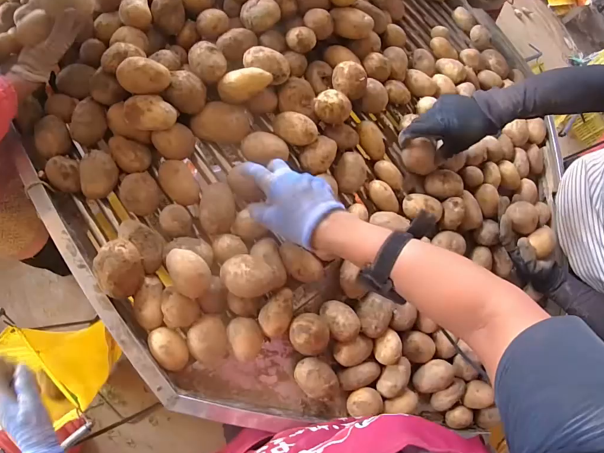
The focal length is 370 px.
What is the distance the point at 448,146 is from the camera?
0.521m

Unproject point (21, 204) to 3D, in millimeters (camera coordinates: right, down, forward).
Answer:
(-582, -57, 602)

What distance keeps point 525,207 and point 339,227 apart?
359 mm

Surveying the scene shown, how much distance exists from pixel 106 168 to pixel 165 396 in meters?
0.322

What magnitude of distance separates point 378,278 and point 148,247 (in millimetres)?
295

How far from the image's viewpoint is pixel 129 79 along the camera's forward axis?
16.15 inches

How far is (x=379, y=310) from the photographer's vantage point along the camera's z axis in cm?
51.2

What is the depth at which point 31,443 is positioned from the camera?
0.253 meters

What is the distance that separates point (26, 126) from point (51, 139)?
2.58 inches

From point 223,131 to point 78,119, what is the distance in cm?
22.1

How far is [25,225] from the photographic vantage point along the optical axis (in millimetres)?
645

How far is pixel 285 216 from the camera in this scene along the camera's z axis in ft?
1.405

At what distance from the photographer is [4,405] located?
260 millimetres

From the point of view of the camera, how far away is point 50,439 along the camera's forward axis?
0.869 ft

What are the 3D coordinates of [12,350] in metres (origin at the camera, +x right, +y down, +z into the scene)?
(-0.515, 0.225, 0.478)

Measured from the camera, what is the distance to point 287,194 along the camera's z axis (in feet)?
1.386

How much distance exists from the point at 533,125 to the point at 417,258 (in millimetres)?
613

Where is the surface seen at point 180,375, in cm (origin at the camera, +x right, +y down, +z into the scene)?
(-16.7, 21.1, 46.4)
